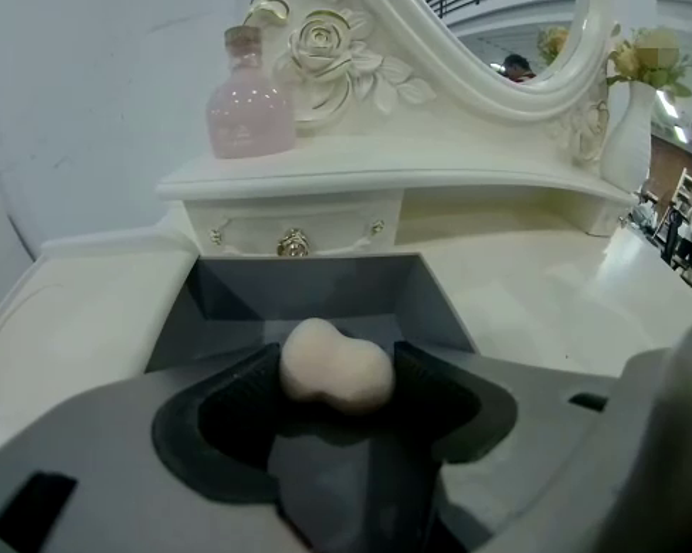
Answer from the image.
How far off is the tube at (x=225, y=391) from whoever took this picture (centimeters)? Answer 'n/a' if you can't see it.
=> n/a
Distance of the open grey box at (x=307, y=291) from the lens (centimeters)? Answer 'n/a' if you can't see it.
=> 12.3 centimeters.
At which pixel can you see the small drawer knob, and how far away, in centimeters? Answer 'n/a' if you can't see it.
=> (x=291, y=244), 13.8 centimeters
